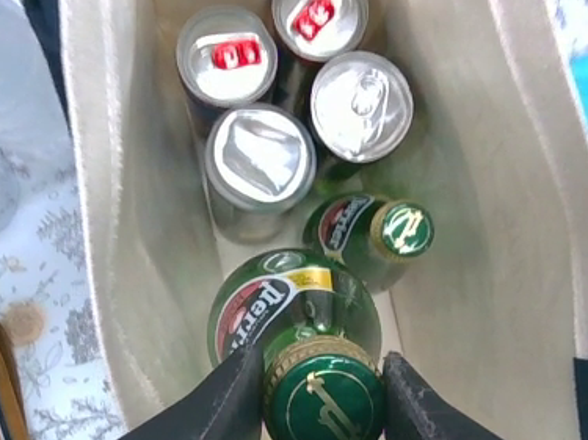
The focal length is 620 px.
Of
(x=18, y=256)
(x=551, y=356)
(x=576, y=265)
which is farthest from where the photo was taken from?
(x=18, y=256)

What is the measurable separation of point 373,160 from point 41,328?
26.9 cm

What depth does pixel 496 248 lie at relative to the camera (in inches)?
11.58

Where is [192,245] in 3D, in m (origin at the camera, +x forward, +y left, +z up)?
(0.395, 0.064, -0.017)

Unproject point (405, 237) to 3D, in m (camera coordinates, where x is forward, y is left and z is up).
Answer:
(0.275, -0.050, -0.008)

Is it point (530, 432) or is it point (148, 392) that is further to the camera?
point (530, 432)

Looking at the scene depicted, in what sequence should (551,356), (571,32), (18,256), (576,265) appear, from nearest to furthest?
(576,265) < (551,356) < (18,256) < (571,32)

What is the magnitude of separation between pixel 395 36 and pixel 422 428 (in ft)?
0.92

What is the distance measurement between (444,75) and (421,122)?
0.05 m

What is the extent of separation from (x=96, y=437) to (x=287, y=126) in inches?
10.63

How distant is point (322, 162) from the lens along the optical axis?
33.7 cm

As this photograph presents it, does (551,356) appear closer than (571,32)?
Yes

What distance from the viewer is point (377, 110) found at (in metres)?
0.32

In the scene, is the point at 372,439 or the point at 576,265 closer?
the point at 372,439

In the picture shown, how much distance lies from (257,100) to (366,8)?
76 mm

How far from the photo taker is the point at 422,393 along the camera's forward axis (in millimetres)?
107

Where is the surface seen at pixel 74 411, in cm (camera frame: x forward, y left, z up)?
(43.1, 15.6, -13.6)

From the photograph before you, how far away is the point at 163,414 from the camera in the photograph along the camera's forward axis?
9.9 centimetres

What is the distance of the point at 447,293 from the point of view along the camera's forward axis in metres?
0.36

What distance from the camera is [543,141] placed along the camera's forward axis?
233 mm

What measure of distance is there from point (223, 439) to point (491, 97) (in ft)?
0.69

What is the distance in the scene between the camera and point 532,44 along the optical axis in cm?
22.8

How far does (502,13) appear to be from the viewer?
0.24 m
